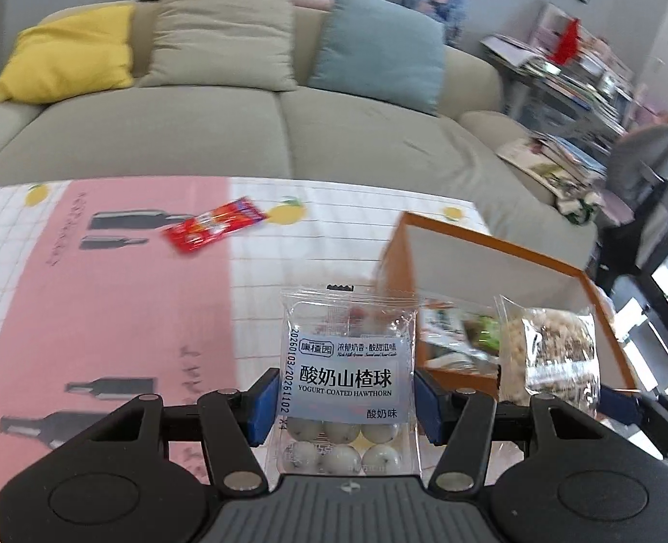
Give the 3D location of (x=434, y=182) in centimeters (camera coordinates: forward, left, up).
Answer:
(76.1, -22.0, 20.0)

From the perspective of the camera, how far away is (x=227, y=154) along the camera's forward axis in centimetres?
63.6

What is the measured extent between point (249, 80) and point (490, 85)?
1.02 metres

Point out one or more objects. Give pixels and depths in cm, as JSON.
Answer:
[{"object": "orange box", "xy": [493, 252], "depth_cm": 42.4}]

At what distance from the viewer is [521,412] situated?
8.6cm

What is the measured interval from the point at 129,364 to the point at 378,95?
1.06 meters

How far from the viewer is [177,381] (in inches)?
12.22

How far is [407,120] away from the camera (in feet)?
3.21

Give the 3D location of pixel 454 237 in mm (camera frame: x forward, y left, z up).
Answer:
(414, -144, 42)

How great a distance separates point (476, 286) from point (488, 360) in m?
0.13

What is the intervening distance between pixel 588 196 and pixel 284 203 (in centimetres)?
97.1

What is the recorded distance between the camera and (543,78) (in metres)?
1.13

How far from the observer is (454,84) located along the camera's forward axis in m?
1.24

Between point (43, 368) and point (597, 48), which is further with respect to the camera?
point (597, 48)

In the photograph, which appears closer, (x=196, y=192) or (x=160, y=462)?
(x=160, y=462)

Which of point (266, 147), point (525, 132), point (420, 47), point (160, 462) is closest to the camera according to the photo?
point (160, 462)

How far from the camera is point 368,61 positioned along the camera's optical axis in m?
1.02

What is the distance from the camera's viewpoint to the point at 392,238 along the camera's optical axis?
1.350ft
